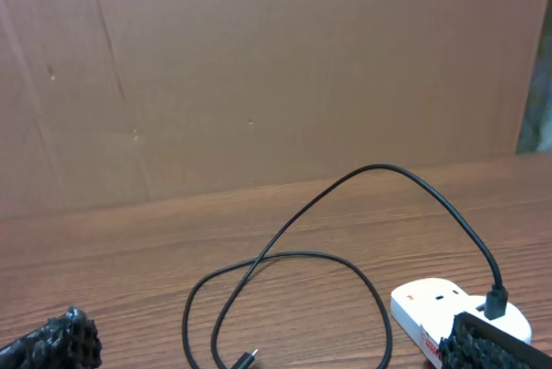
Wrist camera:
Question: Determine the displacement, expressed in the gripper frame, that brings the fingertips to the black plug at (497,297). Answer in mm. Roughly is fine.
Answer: 146 right / 87 down / 117 forward

